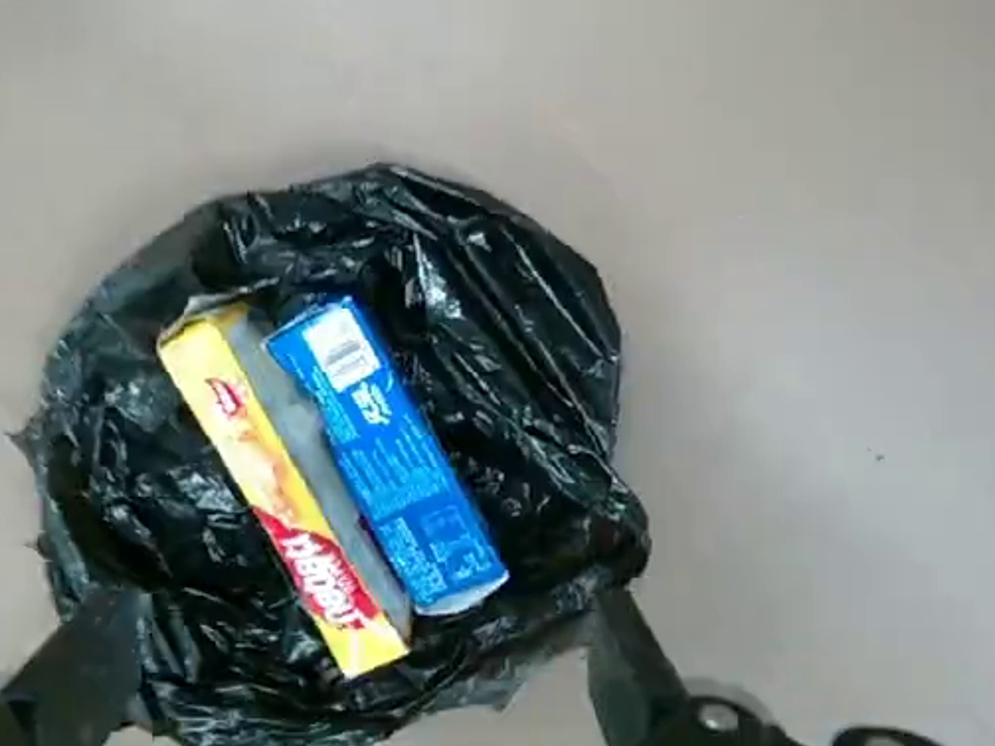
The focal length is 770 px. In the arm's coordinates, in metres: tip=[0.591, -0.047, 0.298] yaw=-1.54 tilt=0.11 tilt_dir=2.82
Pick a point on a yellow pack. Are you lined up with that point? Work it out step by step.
Yellow pack: pixel (196, 349)
Going straight down, the gripper lands at: (420, 333)
Error right in the image ~ -0.104 m
Error up in the image ~ 0.003 m
Image right, in the arm's axes = (cos(yaw), sin(yaw)) = (cos(-1.54), sin(-1.54)) = (0.031, -1.000)
Image up, in the arm's axes = (-sin(yaw), cos(yaw)) = (1.000, 0.031)
Move = error right * image right + error up * image up = -0.104 * (0.031, -1.000) + 0.003 * (1.000, 0.031) = (0.000, 0.104) m
Goal = tip + move = (0.591, -0.047) + (0.000, 0.104) = (0.591, 0.057) m
Distance to move = sqrt(0.000**2 + 0.104**2) = 0.104 m
Lined up (within 0.02 m)? 0.104 >= 0.02, so no
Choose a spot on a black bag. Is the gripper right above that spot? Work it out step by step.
Black bag: pixel (495, 319)
Going straight down, the gripper lands at: (420, 333)
Error right in the image ~ 0.038 m
Error up in the image ~ 0.009 m
Image right, in the arm's axes = (cos(yaw), sin(yaw)) = (cos(-1.54), sin(-1.54)) = (0.031, -1.000)
Image up, in the arm's axes = (-sin(yaw), cos(yaw)) = (1.000, 0.031)
Move = error right * image right + error up * image up = 0.038 * (0.031, -1.000) + 0.009 * (1.000, 0.031) = (0.010, -0.038) m
Goal = tip + move = (0.591, -0.047) + (0.010, -0.038) = (0.601, -0.085) m
Distance to move = sqrt(0.010**2 + (-0.038)**2) = 0.039 m
Lined up (within 0.02 m)? 0.039 >= 0.02, so no
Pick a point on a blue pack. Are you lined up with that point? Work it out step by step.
Blue pack: pixel (408, 489)
Going straight down, the gripper lands at: (420, 333)
Error right in the image ~ -0.006 m
Error up in the image ~ -0.080 m
Image right, in the arm's axes = (cos(yaw), sin(yaw)) = (cos(-1.54), sin(-1.54)) = (0.031, -1.000)
Image up, in the arm's axes = (-sin(yaw), cos(yaw)) = (1.000, 0.031)
Move = error right * image right + error up * image up = -0.006 * (0.031, -1.000) + (-0.080) * (1.000, 0.031) = (-0.080, 0.004) m
Goal = tip + move = (0.591, -0.047) + (-0.080, 0.004) = (0.511, -0.043) m
Distance to move = sqrt((-0.080)**2 + 0.004**2) = 0.080 m
Lined up (within 0.02 m)? 0.080 >= 0.02, so no
